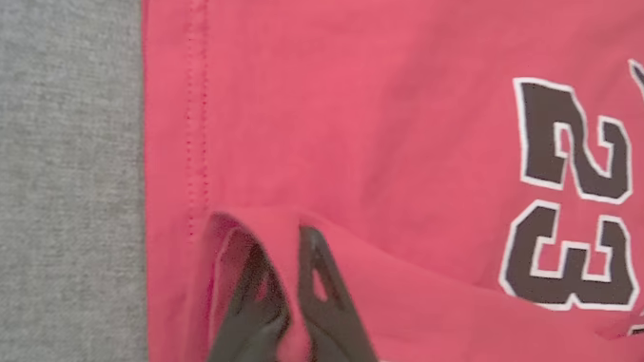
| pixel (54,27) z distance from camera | 11.9 cm |
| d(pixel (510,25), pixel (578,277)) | 11.0 cm |
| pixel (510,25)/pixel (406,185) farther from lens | pixel (510,25) |
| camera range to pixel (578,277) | 20.1 cm |
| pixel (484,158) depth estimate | 18.2 cm |
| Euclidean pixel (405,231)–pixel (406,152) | 2.8 cm |
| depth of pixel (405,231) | 16.2 cm |
